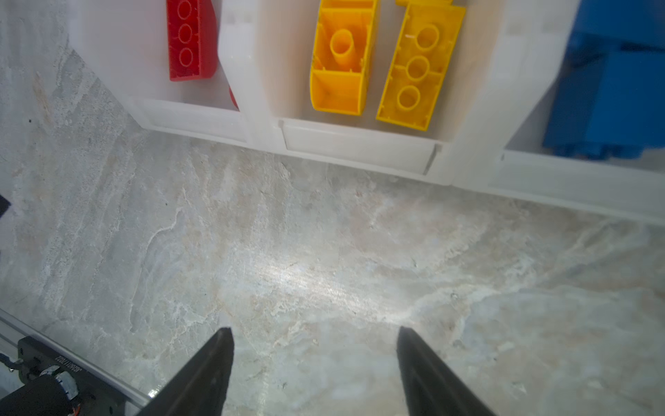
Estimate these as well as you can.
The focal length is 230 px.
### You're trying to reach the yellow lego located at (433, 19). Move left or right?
I'd say right.

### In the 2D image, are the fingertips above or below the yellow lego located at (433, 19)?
The fingertips appear below the yellow lego located at (433, 19) in the 2D image.

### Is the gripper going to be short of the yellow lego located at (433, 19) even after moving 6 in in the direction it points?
Nope.

